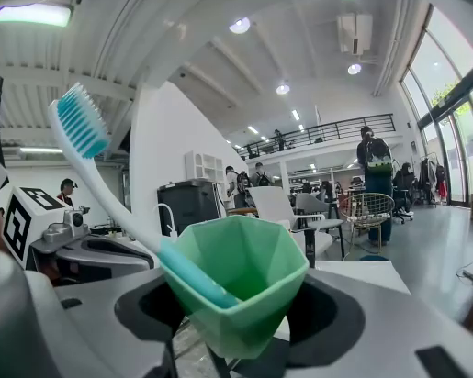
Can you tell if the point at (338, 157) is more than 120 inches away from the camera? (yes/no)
Yes.

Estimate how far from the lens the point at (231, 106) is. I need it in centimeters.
611.1 centimeters.

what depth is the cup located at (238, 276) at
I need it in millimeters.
Close to 115 millimeters.

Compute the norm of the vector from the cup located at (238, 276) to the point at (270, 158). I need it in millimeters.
approx 6228 millimeters

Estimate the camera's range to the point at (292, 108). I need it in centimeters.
The camera is 547.0 centimeters from the point at (292, 108).

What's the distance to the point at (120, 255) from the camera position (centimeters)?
It's roughly 11.2 centimeters from the lens.

